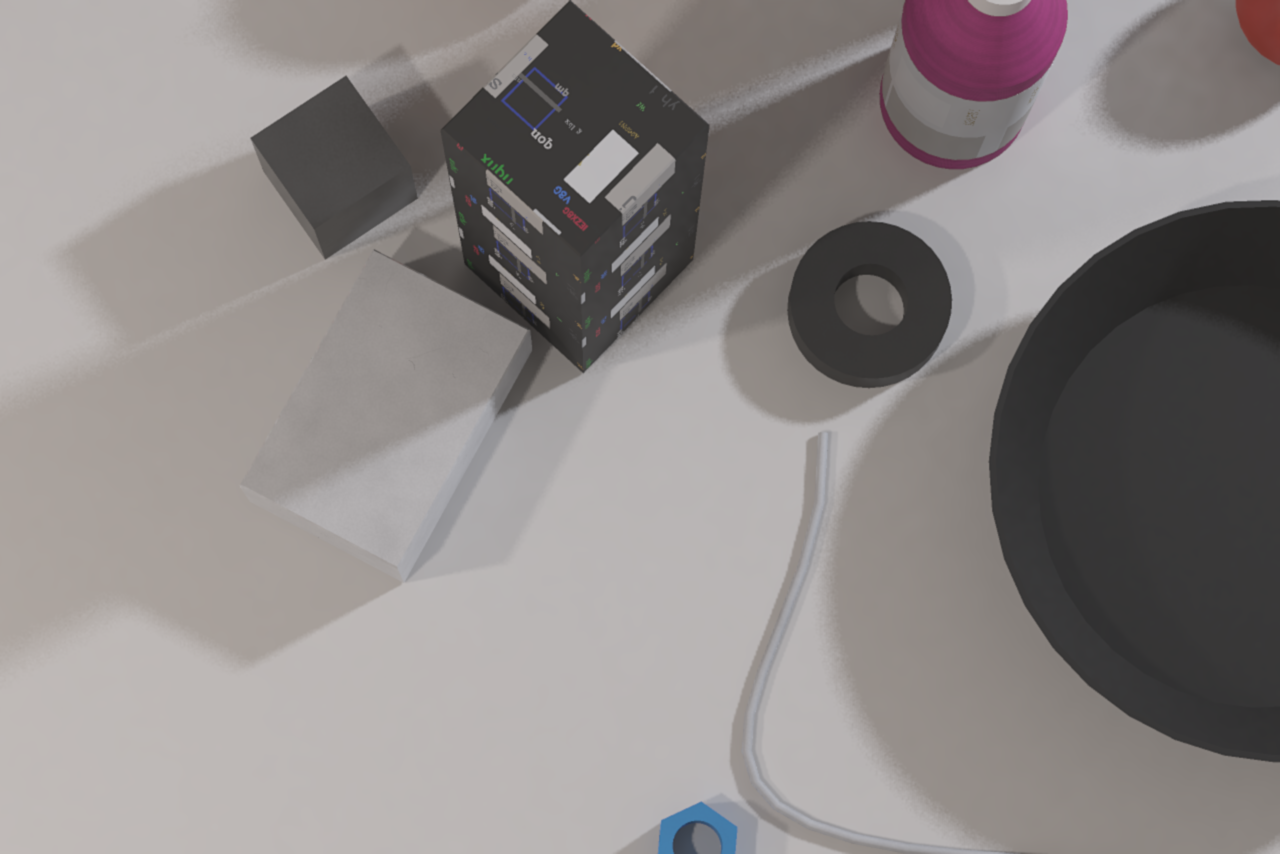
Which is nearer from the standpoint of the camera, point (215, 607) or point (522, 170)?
point (522, 170)

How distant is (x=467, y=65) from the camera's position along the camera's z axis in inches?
49.88

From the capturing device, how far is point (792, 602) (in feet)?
3.988

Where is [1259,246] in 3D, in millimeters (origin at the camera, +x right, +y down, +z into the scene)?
(268, -78, 1229)

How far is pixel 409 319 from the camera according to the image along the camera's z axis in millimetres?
1203

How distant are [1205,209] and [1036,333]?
0.091m

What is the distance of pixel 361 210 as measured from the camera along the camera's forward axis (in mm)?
1218

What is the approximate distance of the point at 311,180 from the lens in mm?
1204

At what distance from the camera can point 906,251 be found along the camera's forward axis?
123.2cm

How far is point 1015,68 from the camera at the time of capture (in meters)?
1.146

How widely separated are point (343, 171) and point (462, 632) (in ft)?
0.666

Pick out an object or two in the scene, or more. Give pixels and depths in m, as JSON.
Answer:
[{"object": "box", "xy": [576, 184], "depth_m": 1.054}]

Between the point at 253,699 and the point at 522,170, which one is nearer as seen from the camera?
the point at 522,170

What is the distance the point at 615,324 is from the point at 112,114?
248 millimetres

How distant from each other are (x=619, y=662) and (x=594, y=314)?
15.8 cm

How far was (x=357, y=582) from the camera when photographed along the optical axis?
1.219 m

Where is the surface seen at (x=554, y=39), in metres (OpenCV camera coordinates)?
(-0.032, -0.146, 1.066)
